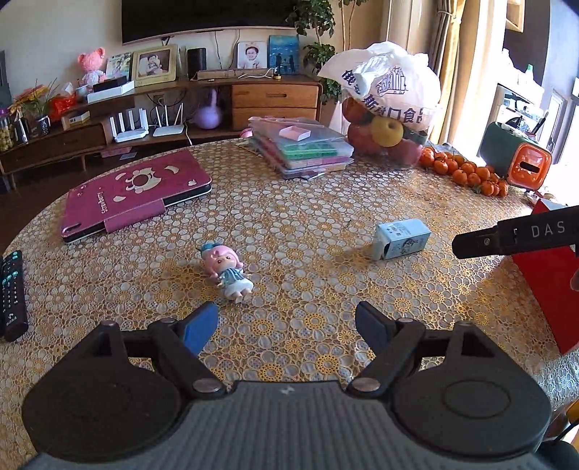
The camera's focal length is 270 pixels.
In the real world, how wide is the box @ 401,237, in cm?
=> 4.2 centimetres.
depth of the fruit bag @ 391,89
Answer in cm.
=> 39.9 centimetres.
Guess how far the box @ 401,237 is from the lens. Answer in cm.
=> 30.1 centimetres.
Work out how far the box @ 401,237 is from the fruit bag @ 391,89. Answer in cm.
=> 28.5 centimetres.
